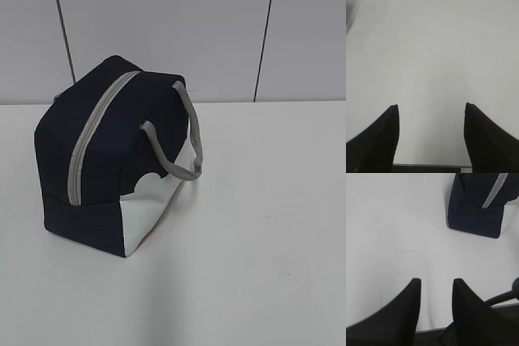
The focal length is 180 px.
How much farther pixel [463, 204] is than pixel [415, 312] from the camera: 0.312 m.
Between pixel [356, 223] and pixel [350, 290], the one lying at greater depth is pixel [356, 223].
In this image, the depth of pixel [483, 295] is roughly 0.367 m.
The scene depth at pixel [359, 308] is 0.346 m.
